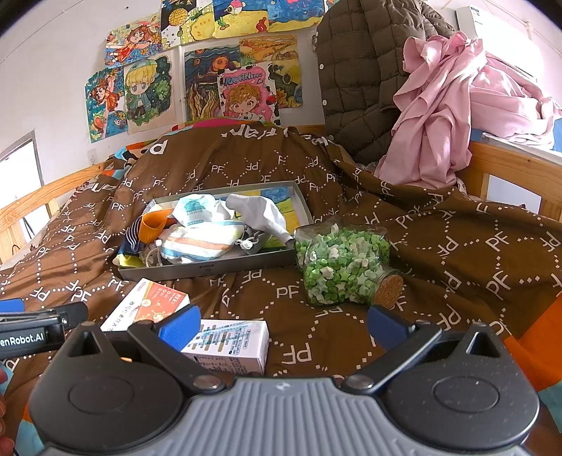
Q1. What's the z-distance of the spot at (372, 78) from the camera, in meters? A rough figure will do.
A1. 0.63 meters

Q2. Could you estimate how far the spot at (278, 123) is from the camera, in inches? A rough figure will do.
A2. 42 inches

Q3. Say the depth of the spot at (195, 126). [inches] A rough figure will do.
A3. 30 inches

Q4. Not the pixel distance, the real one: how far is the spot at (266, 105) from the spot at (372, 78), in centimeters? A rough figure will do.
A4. 54 centimeters

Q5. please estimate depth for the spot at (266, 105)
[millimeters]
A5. 1035 millimeters

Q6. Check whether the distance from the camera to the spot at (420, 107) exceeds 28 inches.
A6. no

